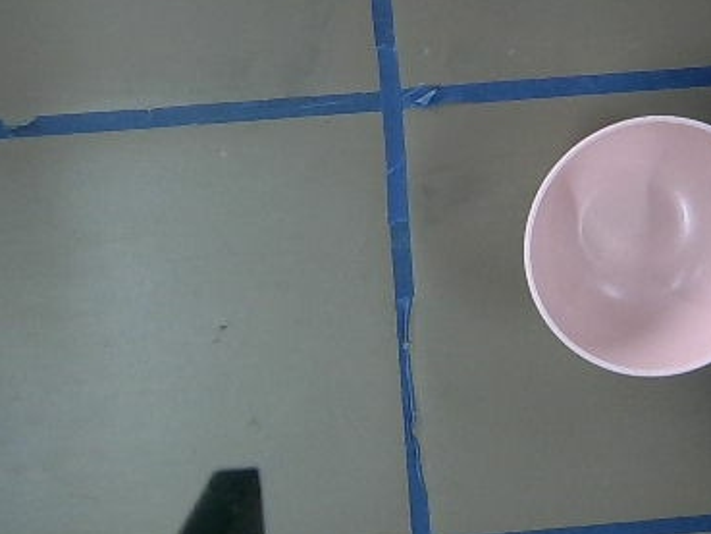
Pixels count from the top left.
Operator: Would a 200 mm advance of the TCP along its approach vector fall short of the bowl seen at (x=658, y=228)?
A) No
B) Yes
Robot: B) Yes
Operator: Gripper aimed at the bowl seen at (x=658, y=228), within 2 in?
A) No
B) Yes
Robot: A) No
